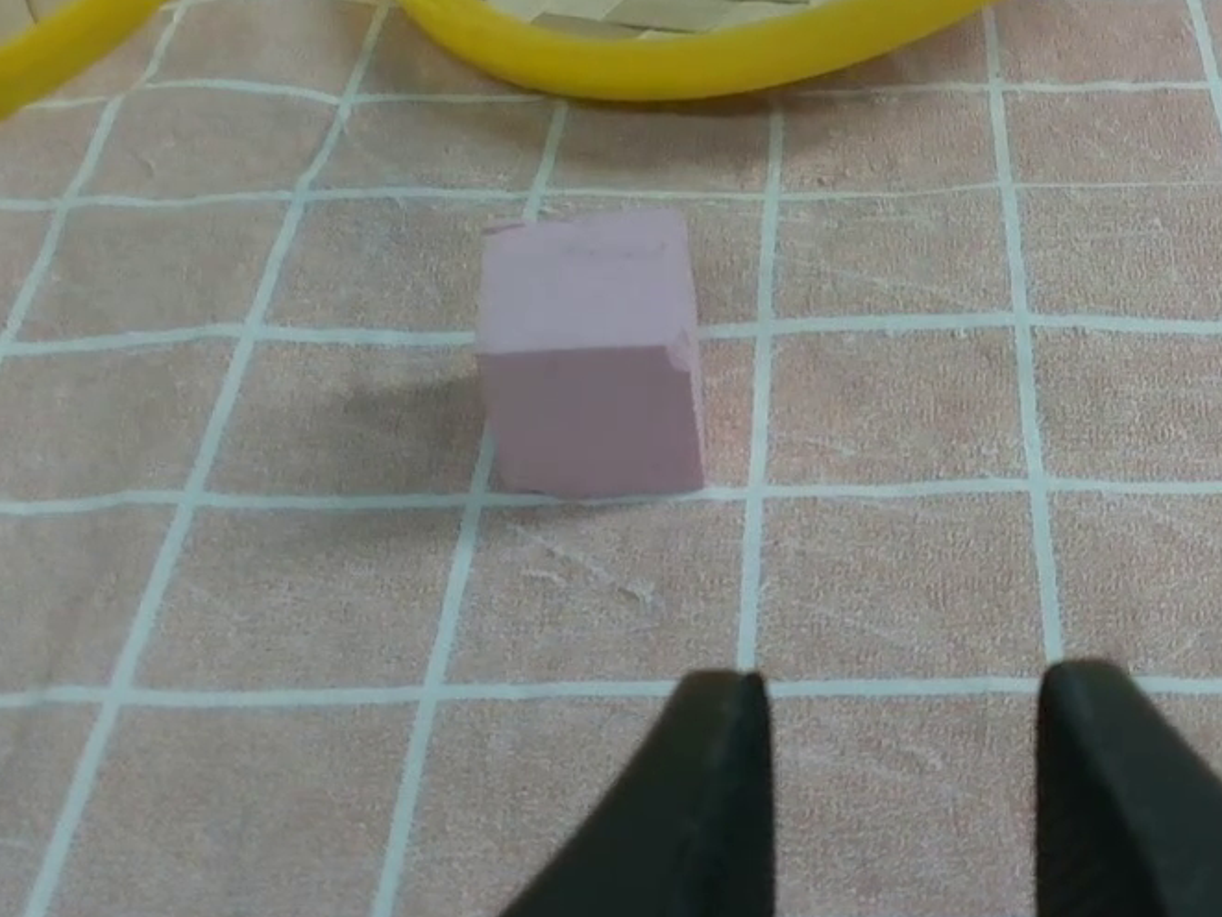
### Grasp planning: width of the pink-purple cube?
I'd estimate 3.4 cm.

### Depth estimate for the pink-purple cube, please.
It's 26.5 cm away.

